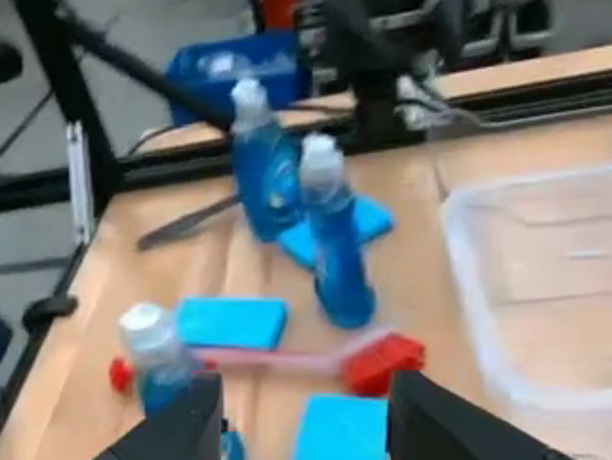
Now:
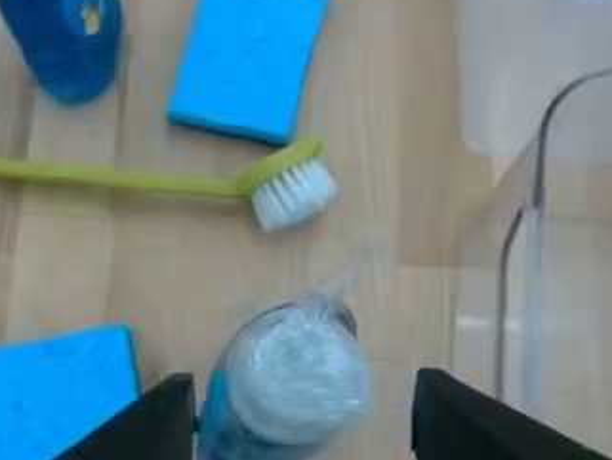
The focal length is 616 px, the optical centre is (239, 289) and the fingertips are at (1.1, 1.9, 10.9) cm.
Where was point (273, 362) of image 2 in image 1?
out of view
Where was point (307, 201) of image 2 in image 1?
out of view
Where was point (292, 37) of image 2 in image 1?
[365, 454]
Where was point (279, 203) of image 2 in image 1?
out of view
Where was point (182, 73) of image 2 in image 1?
out of view
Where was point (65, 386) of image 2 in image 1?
out of view
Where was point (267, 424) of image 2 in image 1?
out of view
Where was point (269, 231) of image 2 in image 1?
out of view
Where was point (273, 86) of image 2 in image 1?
out of view
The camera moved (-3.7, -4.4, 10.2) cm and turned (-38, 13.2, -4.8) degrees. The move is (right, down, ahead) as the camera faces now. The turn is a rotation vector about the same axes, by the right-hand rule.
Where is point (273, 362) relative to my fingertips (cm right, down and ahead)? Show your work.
Same point in image 1: out of view, so can't triangulate
Depth ≈ 13.0 cm
Right of the camera = (x − centre x) × depth / focal length = (273 − 239) × 13.0 / 616 = 0.7 cm
Down from the camera = (y − centre y) × depth / focal length = (362 − 289) × 13.0 / 616 = 1.5 cm
From the fingertips = (right, down, depth) − fingertips = (0.7, 1.5, 13.0) − (1.1, 1.9, 10.9) = (-0.4, -0.4, 2.1) cm
Between the fingers? no
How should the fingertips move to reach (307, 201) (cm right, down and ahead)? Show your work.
Same point in image 1: out of view, so can't triangulate
Depth ≈ 27.3 cm
Right of the camera = (x − centre x) × depth / focal length = (307 − 239) × 27.3 / 616 = 3.0 cm
Down from the camera = (y − centre y) × depth / focal length = (201 − 289) × 27.3 / 616 = -3.9 cm
From the fingertips = (right, down, depth) − fingertips = (3.0, -3.9, 27.3) − (1.1, 1.9, 10.9) = (1.9, -5.8, 16.4) cm
Between the fingers? no
